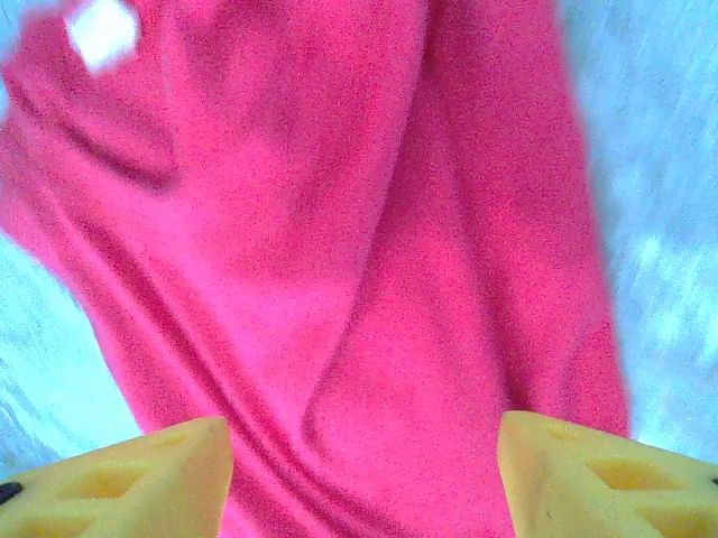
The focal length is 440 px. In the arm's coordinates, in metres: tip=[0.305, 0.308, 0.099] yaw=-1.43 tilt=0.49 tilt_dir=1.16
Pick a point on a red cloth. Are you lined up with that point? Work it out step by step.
Red cloth: at (312, 215)
Where the gripper would land: (445, 331)
Gap right in the image ≈ -0.049 m
Gap up in the image ≈ 0.041 m
Image right, in the arm's axes = (cos(yaw), sin(yaw)) = (cos(-1.43), sin(-1.43)) = (0.140, -0.990)
Image up, in the arm's axes = (-sin(yaw), cos(yaw)) = (0.990, 0.140)
Move = gap right · image right + gap up · image up = -0.049 · (0.140, -0.990) + 0.041 · (0.990, 0.140) = (0.034, 0.054) m
Goal = tip + move = (0.305, 0.308) + (0.034, 0.054) = (0.339, 0.362) m
Distance to move = √(0.034² + 0.054²) = 0.064 m
Lined up (within 0.02 m)? 0.064 ≥ 0.02, so no
